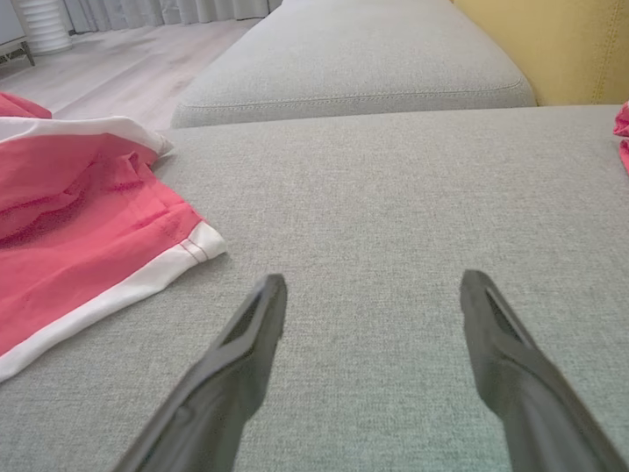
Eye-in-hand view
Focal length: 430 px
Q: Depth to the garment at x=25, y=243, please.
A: 27.0 cm
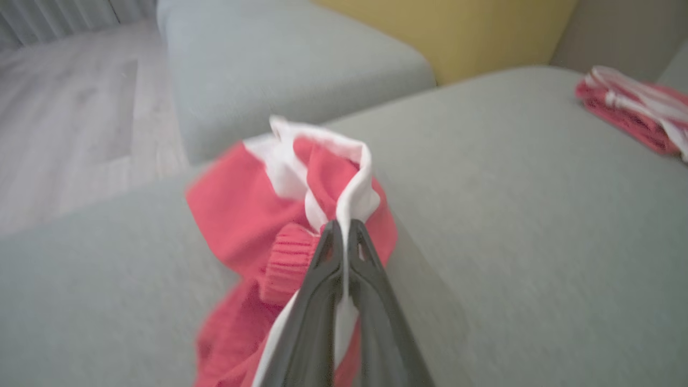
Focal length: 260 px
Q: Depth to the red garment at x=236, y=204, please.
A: 18.0 cm
